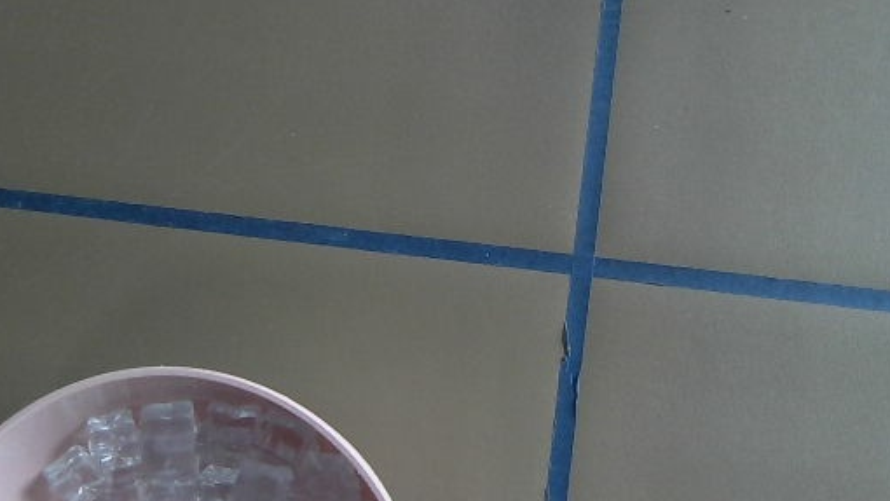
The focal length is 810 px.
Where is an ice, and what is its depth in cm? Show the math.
Pixel: (72, 475)
Edge pixels: (56, 496), (93, 459)
Span in pixels = √((93 − 56)² + (496 − 459)²) = 52 px
Real span ≈ 2.3 cm
Distance = focal length × real span ÷ span in pixels = 810 × 2.3 ÷ 52 = 35.8 cm
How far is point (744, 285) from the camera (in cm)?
38.7
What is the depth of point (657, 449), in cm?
38.1
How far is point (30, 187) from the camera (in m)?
0.420
